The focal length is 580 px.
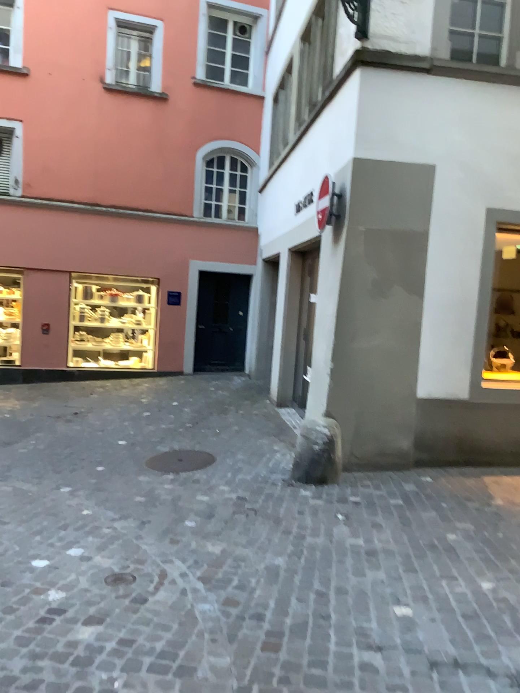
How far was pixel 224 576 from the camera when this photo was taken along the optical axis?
125 inches

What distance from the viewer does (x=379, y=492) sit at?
4715mm

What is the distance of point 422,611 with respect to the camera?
9.30ft

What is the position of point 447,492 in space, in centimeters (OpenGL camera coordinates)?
(154, -126, -475)

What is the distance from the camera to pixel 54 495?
4469 millimetres

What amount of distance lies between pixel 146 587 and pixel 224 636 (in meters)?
0.60

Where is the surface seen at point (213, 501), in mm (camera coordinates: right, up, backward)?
(-345, -1243, -4441)

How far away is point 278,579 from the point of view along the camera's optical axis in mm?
3156

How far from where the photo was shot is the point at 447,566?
3359 millimetres

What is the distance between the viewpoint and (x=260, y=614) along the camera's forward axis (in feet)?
9.15

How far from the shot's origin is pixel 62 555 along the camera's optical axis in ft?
11.0

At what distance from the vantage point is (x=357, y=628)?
8.81ft

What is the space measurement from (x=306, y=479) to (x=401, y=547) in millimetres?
1383

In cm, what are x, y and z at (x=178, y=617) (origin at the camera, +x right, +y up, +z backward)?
(-38, -131, -272)
